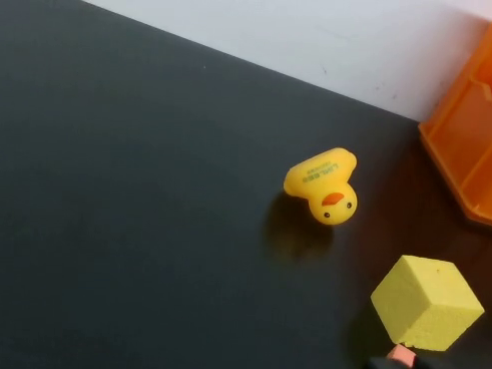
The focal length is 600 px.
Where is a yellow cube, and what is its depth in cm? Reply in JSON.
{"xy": [425, 301], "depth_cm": 31.6}
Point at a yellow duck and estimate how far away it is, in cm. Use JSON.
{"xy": [318, 179], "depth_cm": 38.6}
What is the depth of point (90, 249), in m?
0.312
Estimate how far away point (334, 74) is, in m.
0.592
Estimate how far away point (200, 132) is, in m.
0.447
